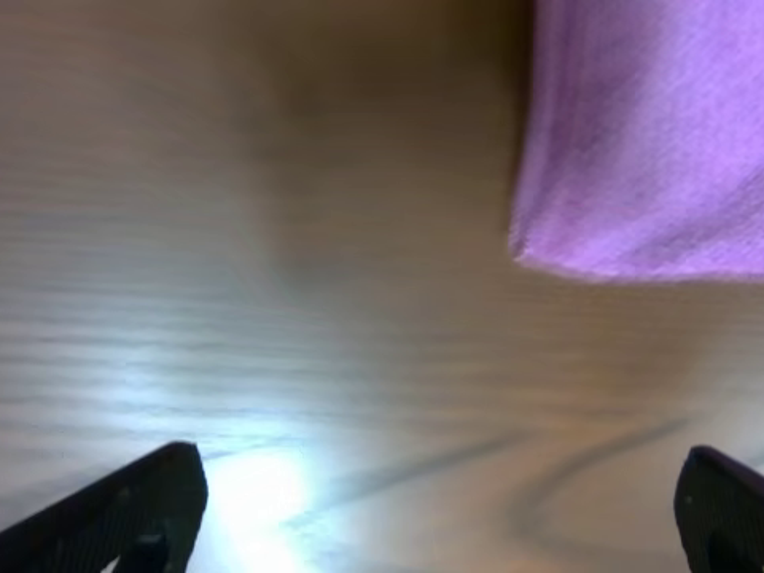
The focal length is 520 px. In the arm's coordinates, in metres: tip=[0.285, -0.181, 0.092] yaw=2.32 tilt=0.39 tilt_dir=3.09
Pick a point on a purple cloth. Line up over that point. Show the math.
Purple cloth: at (720, 102)
Spot straight below the gripper: (355, 328)
Gap right in the image ≈ 0.134 m
Gap up in the image ≈ 0.083 m
Image right, in the arm's axes = (cos(yaw), sin(yaw)) = (cos(2.32), sin(2.32)) = (-0.681, 0.732)
Image up, in the arm's axes = (-sin(yaw), cos(yaw)) = (-0.732, -0.681)
Move = gap right × image right + gap up × image up = 0.134 × (-0.681, 0.732) + 0.083 × (-0.732, -0.681) = (-0.152, 0.042) m
Target = tip + move = (0.285, -0.181) + (-0.152, 0.042) = (0.133, -0.139) m
Length of the move = √((-0.152)² + 0.042²) = 0.158 m
Lined up already (within 0.02 m)? 0.158 ≥ 0.02, so no
